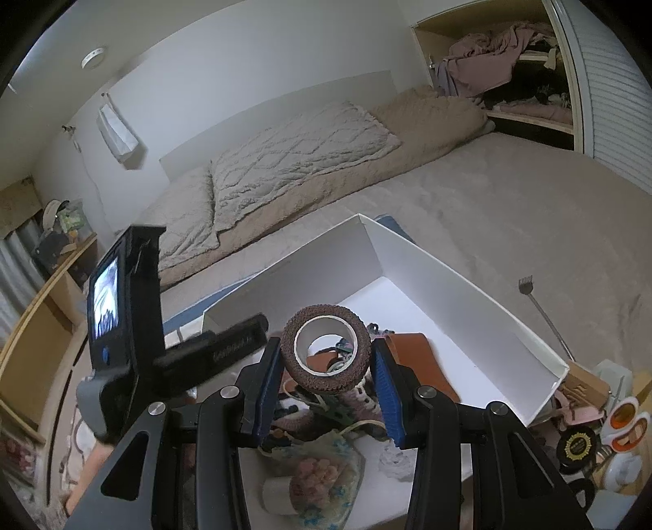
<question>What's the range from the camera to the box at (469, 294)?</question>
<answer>Around 18.0 centimeters</answer>
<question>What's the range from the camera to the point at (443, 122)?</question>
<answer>Around 75.4 centimeters</answer>
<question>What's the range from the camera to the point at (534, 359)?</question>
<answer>Around 12.2 centimeters</answer>
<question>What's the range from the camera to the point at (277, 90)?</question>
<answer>Around 84.1 centimeters</answer>
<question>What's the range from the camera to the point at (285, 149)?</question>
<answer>Around 76.4 centimeters</answer>
